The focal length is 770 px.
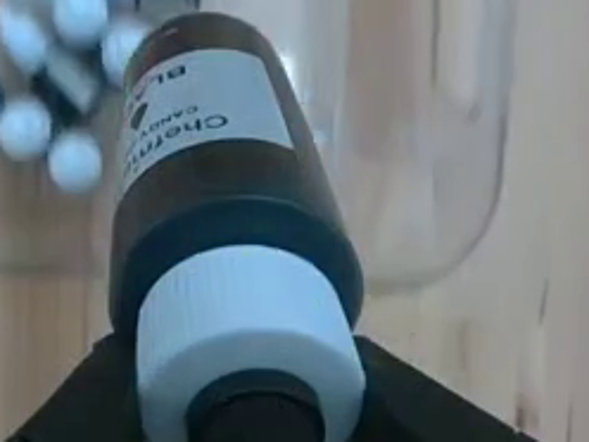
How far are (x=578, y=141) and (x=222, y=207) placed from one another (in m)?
0.269

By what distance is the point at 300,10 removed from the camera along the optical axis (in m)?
0.302

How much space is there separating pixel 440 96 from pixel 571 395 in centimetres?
13.6

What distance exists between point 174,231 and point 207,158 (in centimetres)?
1.4

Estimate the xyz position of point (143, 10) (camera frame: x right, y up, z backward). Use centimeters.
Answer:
(-5.7, 7.8, -28.0)

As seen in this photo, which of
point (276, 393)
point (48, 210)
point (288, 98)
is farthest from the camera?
point (48, 210)

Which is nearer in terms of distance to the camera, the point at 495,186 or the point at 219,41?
the point at 219,41

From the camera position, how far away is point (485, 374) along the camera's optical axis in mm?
331

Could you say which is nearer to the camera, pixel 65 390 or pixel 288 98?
pixel 65 390

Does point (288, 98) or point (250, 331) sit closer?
point (250, 331)

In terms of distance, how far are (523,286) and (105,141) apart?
0.179 metres

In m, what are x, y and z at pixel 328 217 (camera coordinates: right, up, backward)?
(0.004, 0.000, -0.103)

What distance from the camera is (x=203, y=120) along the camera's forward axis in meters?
0.115

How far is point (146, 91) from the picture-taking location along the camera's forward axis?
0.438ft

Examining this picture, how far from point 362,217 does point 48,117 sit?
0.128 meters

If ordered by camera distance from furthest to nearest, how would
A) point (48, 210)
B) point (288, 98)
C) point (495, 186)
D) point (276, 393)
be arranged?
point (495, 186)
point (48, 210)
point (288, 98)
point (276, 393)

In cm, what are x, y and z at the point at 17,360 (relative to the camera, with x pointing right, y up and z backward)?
(-10.7, -5.4, -28.3)

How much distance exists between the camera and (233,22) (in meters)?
0.156

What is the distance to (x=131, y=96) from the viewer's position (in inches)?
5.47

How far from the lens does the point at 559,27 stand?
330 millimetres

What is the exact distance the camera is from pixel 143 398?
0.084 m

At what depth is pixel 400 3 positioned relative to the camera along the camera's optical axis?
0.312m
